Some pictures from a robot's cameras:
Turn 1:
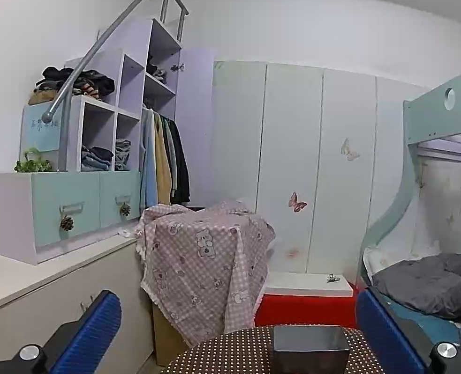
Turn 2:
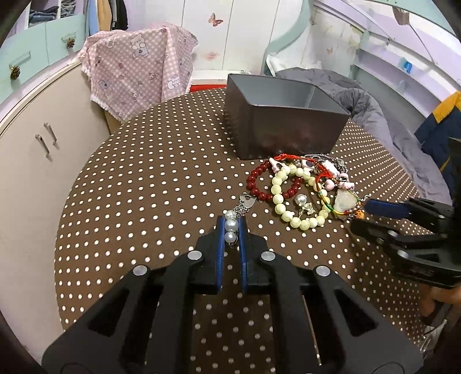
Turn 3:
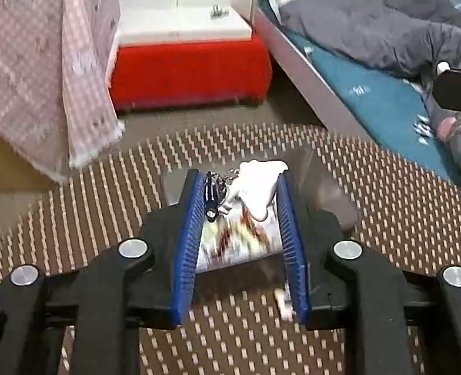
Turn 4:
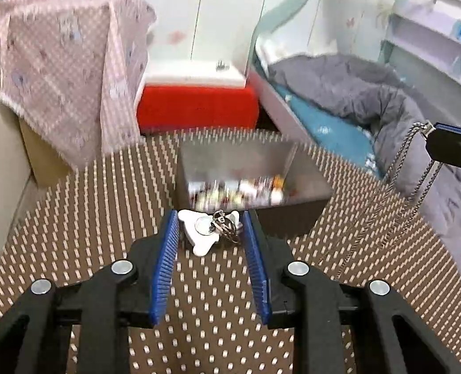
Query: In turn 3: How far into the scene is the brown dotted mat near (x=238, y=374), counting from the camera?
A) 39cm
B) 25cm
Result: B)
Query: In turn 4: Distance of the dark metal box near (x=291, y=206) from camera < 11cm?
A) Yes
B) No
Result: B)
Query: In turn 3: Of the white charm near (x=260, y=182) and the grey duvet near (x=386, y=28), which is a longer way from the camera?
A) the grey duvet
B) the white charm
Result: A)
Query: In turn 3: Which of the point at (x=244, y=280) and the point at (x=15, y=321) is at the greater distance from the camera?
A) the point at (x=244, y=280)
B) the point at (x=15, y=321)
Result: A)
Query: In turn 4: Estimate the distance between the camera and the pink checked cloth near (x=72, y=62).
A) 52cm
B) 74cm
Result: B)
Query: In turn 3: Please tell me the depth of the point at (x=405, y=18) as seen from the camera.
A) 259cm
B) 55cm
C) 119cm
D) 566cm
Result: C)
